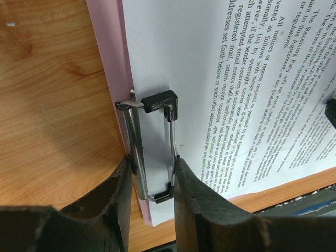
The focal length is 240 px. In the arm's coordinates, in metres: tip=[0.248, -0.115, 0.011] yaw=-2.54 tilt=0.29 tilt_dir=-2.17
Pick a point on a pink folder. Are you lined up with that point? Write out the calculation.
Pink folder: pixel (109, 50)
Going straight down, the gripper lands at: (154, 162)
Offset right in the image ≈ -0.019 m
Offset up in the image ≈ 0.075 m
Image right, in the arm's axes = (cos(yaw), sin(yaw)) = (cos(-2.54), sin(-2.54)) = (-0.824, -0.566)
Image up, in the arm's axes = (-sin(yaw), cos(yaw)) = (0.566, -0.824)
Move = offset right × image right + offset up × image up = -0.019 × (-0.824, -0.566) + 0.075 × (0.566, -0.824) = (0.058, -0.051) m
New position = tip + move = (0.248, -0.115) + (0.058, -0.051) = (0.306, -0.166) m
Distance to move = √(0.058² + (-0.051)²) = 0.077 m
Lined up (within 0.02 m)? 0.077 ≥ 0.02, so no
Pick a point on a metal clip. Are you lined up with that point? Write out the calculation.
Metal clip: pixel (150, 138)
Going straight down, the gripper lands at: (154, 162)
Offset right in the image ≈ -0.003 m
Offset up in the image ≈ 0.024 m
Image right, in the arm's axes = (cos(yaw), sin(yaw)) = (cos(-2.54), sin(-2.54)) = (-0.824, -0.566)
Image up, in the arm's axes = (-sin(yaw), cos(yaw)) = (0.566, -0.824)
Move = offset right × image right + offset up × image up = -0.003 × (-0.824, -0.566) + 0.024 × (0.566, -0.824) = (0.016, -0.018) m
New position = tip + move = (0.248, -0.115) + (0.016, -0.018) = (0.264, -0.133) m
Distance to move = √(0.016² + (-0.018)²) = 0.024 m
Lined up (within 0.02 m)? 0.024 ≥ 0.02, so no
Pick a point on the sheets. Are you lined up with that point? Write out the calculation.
Sheets: pixel (248, 61)
Going straight down, the gripper lands at: (154, 162)
Offset right in the image ≈ 0.048 m
Offset up in the image ≈ 0.061 m
Image right, in the arm's axes = (cos(yaw), sin(yaw)) = (cos(-2.54), sin(-2.54)) = (-0.824, -0.566)
Image up, in the arm's axes = (-sin(yaw), cos(yaw)) = (0.566, -0.824)
Move = offset right × image right + offset up × image up = 0.048 × (-0.824, -0.566) + 0.061 × (0.566, -0.824) = (-0.005, -0.077) m
New position = tip + move = (0.248, -0.115) + (-0.005, -0.077) = (0.243, -0.192) m
Distance to move = √((-0.005)² + (-0.077)²) = 0.077 m
Lined up (within 0.02 m)? 0.077 ≥ 0.02, so no
